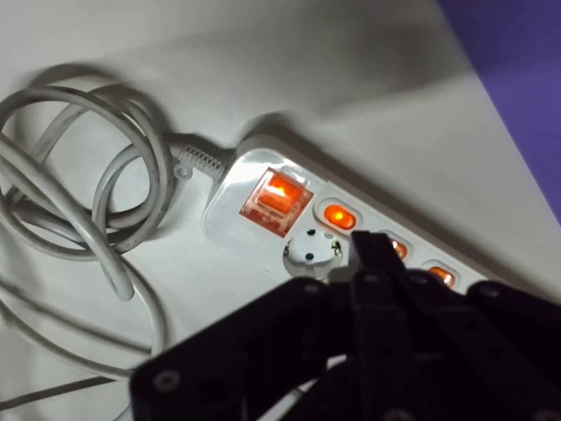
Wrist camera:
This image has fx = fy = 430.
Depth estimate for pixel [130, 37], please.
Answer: Depth: 0.26 m.
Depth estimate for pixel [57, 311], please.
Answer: Depth: 0.33 m.
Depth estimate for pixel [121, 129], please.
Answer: Depth: 0.26 m.
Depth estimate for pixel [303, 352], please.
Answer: Depth: 0.12 m.
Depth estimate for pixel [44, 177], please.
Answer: Depth: 0.20 m.
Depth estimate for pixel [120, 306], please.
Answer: Depth: 0.33 m.
